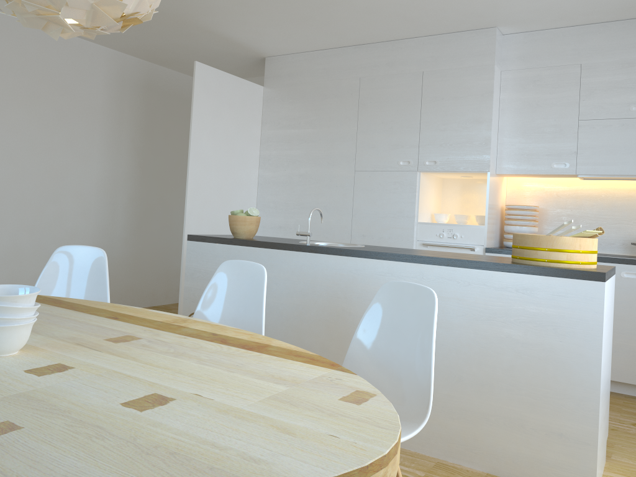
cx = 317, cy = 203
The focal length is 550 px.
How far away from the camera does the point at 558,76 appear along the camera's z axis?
4.29 m

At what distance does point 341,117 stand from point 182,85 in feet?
7.71

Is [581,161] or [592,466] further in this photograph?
[581,161]

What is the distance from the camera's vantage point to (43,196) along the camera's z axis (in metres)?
5.05

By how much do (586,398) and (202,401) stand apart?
6.06 ft

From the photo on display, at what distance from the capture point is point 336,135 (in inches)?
200

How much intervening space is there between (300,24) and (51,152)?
2595mm

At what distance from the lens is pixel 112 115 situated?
18.5 feet

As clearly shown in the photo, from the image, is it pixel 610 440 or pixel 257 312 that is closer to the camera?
pixel 257 312

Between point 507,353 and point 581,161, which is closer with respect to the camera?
point 507,353

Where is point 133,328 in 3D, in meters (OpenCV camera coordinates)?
(-0.58, 0.39, 1.73)

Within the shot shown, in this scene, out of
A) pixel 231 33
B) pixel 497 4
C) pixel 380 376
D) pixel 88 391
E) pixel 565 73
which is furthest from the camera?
pixel 231 33

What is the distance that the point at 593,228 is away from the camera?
445 cm

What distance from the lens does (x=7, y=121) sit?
4.75m

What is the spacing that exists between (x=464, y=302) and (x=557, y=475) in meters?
0.80

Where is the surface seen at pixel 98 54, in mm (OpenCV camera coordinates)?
(-2192, -1492, 5487)

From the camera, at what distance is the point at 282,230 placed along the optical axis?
535 centimetres

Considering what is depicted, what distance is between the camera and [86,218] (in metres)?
5.44

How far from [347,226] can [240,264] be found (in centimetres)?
264

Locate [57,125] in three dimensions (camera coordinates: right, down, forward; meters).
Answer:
(-2.44, -0.73, 5.14)

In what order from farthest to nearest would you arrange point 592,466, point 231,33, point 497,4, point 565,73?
1. point 231,33
2. point 565,73
3. point 497,4
4. point 592,466

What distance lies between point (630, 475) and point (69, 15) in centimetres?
296

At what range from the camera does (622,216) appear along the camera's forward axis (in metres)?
4.35
